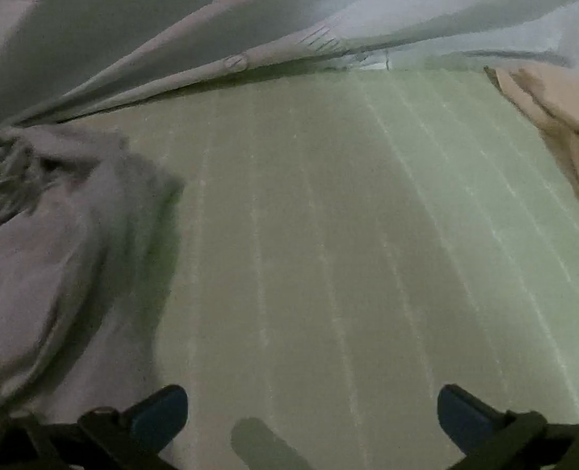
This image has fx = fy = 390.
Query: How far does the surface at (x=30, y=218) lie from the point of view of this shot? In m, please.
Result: ~0.258 meters
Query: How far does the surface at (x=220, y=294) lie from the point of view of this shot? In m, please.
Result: ~0.219 meters
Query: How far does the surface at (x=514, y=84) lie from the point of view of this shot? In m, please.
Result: ~0.392 meters
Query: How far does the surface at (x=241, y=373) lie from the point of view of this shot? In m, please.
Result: ~0.182 meters
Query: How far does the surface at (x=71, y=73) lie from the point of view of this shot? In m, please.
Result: ~0.381 meters
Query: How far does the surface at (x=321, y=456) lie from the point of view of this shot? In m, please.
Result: ~0.149 meters
